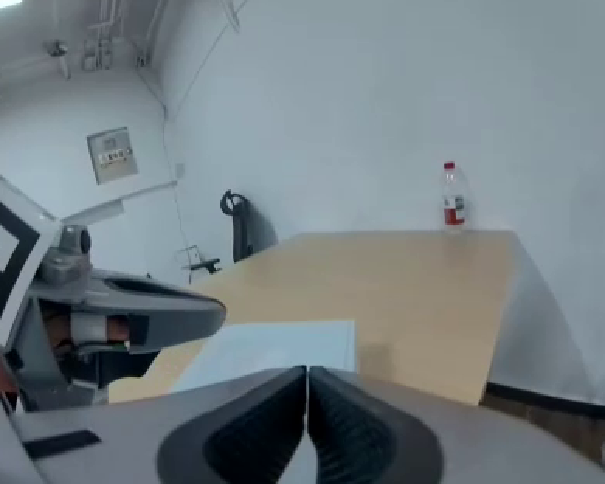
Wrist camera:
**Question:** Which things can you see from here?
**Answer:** Table, bottle, white flat-topped object, gripper fingers, grey mechanical part, wall panel, dark curved object, walls

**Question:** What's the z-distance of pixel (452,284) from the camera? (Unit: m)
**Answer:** 0.441

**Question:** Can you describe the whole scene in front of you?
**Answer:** You are looking along a light wood-coloured tabletop in a room with pale walls, with a white flat-topped object on the near part of the table and a clear bottle near the far edge. Dark gripper fingers are at the bottom of the view, and a grey mechanical part with some wiring is on the left. A panel is mounted on the wall in the background.

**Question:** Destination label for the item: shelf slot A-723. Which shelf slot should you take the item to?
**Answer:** The item should go to shelf slot A-723.

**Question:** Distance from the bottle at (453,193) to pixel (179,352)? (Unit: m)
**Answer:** 0.868

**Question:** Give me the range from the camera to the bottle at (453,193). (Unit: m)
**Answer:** 0.646

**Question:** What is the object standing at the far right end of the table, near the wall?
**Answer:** It is a clear plastic bottle with a red cap.

